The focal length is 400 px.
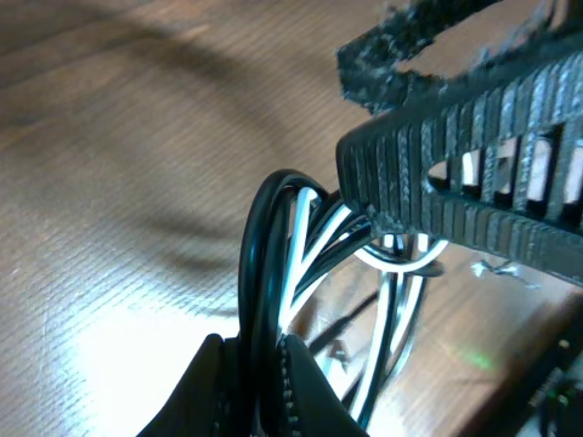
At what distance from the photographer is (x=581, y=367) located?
373mm

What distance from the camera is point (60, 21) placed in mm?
188

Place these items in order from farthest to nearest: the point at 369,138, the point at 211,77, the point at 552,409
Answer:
the point at 552,409
the point at 211,77
the point at 369,138

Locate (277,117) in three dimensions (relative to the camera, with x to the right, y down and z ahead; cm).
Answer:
(-0.9, -6.4, 24.8)

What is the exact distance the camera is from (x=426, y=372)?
32.8 cm

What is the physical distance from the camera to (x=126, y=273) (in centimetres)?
21.2

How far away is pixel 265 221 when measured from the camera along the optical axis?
0.318ft

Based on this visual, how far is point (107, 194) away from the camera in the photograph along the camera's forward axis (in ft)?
0.671

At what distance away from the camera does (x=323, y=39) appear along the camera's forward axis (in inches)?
10.22

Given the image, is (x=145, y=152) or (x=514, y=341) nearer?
(x=145, y=152)

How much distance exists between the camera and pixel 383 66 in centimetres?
11.1

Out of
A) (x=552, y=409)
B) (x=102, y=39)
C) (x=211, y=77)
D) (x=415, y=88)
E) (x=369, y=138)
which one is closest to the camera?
(x=369, y=138)

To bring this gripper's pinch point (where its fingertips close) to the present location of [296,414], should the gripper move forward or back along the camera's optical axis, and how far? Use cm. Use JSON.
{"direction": "back", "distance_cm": 3.4}

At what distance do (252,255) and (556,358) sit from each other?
40.5 centimetres

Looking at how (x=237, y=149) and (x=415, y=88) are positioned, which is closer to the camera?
(x=415, y=88)

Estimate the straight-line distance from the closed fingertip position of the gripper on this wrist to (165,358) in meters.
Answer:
0.155

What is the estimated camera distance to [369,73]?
113 millimetres

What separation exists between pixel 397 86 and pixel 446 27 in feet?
0.060

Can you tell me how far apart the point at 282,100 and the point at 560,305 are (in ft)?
1.143

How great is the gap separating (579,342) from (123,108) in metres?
0.435

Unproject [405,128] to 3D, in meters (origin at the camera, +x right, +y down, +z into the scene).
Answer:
(0.017, -0.014, 0.063)

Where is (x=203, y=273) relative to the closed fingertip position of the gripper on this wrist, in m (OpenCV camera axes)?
(-0.044, -0.001, 0.139)

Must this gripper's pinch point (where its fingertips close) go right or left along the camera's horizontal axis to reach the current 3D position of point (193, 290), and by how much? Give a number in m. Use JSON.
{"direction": "left", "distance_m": 0.049}

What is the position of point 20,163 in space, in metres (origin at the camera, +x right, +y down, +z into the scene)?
(-0.135, -0.028, 0.184)

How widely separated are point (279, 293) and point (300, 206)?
0.075ft

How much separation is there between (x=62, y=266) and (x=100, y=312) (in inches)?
1.27
